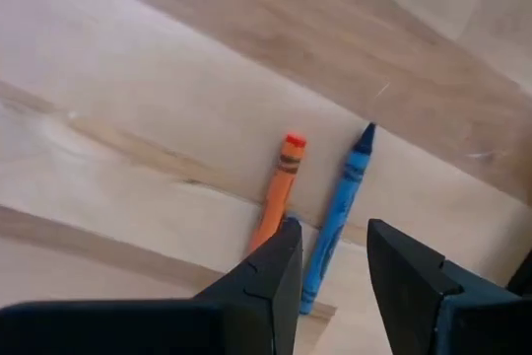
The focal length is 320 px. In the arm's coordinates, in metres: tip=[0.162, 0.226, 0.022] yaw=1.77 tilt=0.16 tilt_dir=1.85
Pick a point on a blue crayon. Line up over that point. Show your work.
Blue crayon: at (335, 219)
Going straight down, the gripper lands at: (322, 194)
Offset right in the picture ≈ 0.005 m
Offset up in the picture ≈ -0.009 m
Picture right, in the arm's axes = (cos(yaw), sin(yaw)) = (cos(1.77), sin(1.77)) = (-0.198, 0.980)
Picture up, in the arm's axes = (-sin(yaw), cos(yaw)) = (-0.980, -0.198)
Move = offset right × picture right + offset up × picture up = 0.005 × (-0.198, 0.980) + (-0.009) × (-0.980, -0.198) = (0.008, 0.007) m
Target = tip + move = (0.162, 0.226) + (0.008, 0.007) = (0.170, 0.233) m
Length of the move = √(0.008² + 0.007²) = 0.011 m
Already lined up (within 0.02 m)? 0.011 < 0.02, so yes
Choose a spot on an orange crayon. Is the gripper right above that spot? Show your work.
Orange crayon: at (279, 192)
Going straight down, the gripper lands at: (322, 194)
Offset right in the picture ≈ -0.018 m
Offset up in the picture ≈ 0.005 m
Picture right, in the arm's axes = (cos(yaw), sin(yaw)) = (cos(1.77), sin(1.77)) = (-0.198, 0.980)
Picture up, in the arm's axes = (-sin(yaw), cos(yaw)) = (-0.980, -0.198)
Move = offset right × picture right + offset up × picture up = -0.018 × (-0.198, 0.980) + 0.005 × (-0.980, -0.198) = (-0.001, -0.019) m
Target = tip + move = (0.162, 0.226) + (-0.001, -0.019) = (0.161, 0.207) m
Length of the move = √((-0.001)² + (-0.019)²) = 0.019 m
Lined up (within 0.02 m)? 0.019 < 0.02, so yes
